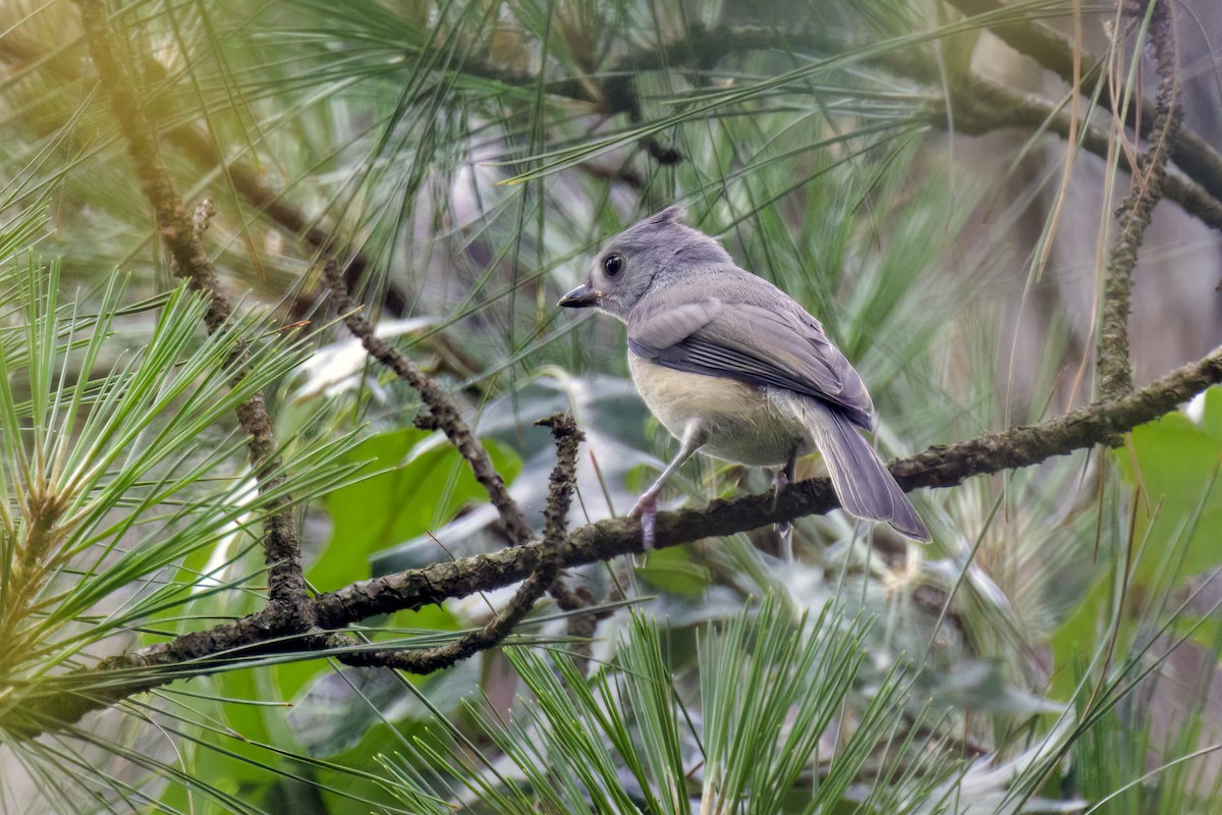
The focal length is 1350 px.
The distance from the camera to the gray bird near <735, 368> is 43 cm.
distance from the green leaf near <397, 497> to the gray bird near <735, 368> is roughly 12 cm
